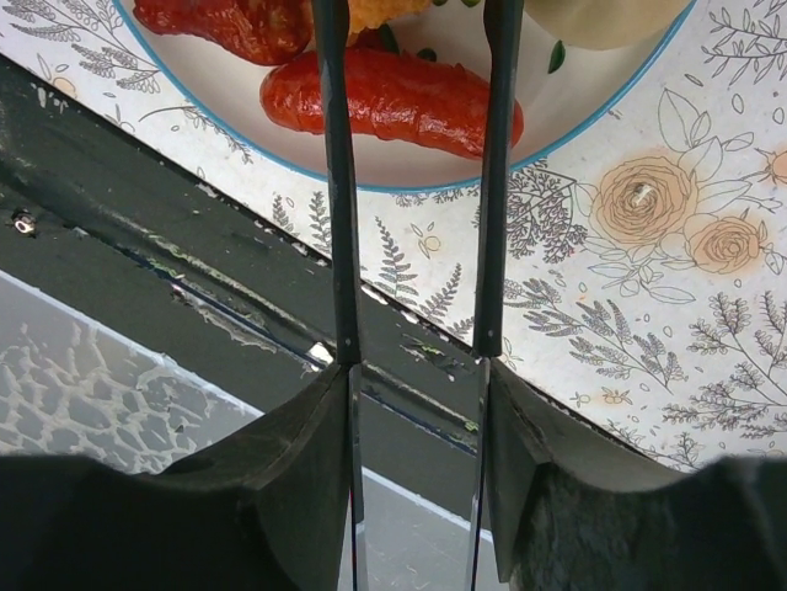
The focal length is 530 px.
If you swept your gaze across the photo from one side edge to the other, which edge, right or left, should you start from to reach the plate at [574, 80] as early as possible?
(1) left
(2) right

2

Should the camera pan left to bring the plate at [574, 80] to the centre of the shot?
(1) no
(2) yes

1

